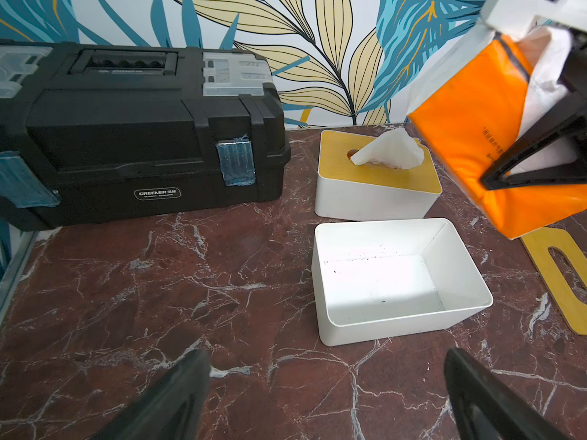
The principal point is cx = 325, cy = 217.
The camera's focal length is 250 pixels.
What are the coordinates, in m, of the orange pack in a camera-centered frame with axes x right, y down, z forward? [0.107, -0.070, 0.186]
